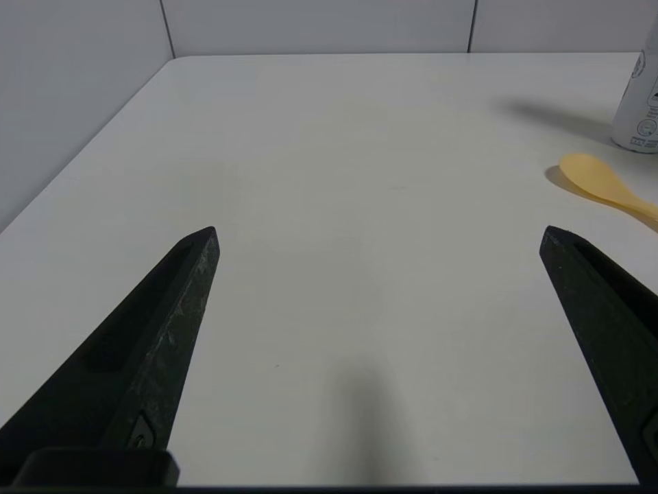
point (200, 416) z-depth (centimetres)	22
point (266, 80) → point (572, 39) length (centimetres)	43
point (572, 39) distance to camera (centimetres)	61
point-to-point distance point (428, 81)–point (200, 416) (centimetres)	47
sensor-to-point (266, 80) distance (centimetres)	55
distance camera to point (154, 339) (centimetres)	9
